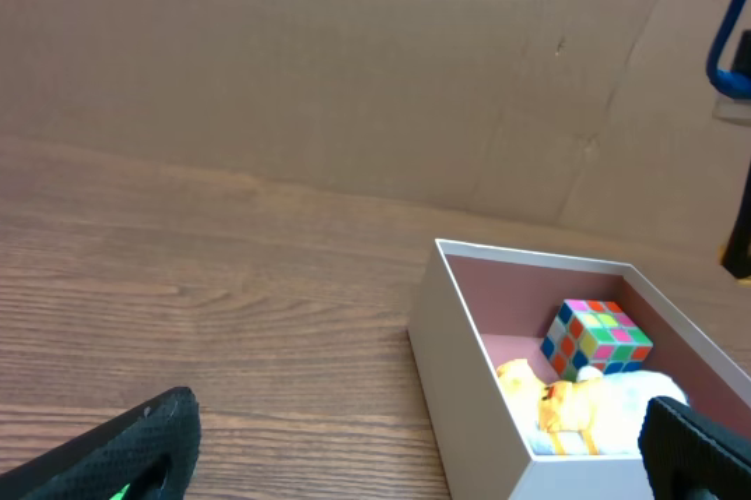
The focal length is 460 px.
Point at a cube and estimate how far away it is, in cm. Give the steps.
Location: (596, 338)
Opposite edges: (542, 344), (640, 328)
Size in the image = √((640 − 542)² + (344 − 328)²) = 99 px
Real size ≈ 8.2 cm
Depth = focal length × real size / size in the image = 460 × 8.2 / 99 = 38.1 cm
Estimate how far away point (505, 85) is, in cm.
56.4
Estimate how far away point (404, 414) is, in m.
0.313
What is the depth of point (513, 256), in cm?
37.3
